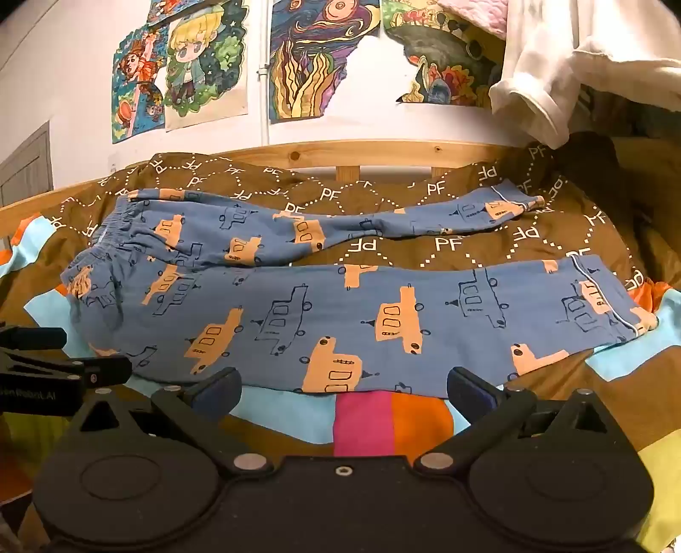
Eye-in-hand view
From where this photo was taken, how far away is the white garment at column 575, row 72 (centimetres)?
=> 24.6 centimetres, roughly.
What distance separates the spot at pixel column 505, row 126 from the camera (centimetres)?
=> Roughly 54.5 centimetres.
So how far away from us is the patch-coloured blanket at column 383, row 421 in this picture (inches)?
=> 7.3 inches.
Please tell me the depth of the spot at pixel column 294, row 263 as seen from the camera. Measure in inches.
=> 15.5 inches.
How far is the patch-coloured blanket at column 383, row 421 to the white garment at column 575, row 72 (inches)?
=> ~17.8 inches
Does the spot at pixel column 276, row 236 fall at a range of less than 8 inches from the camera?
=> No
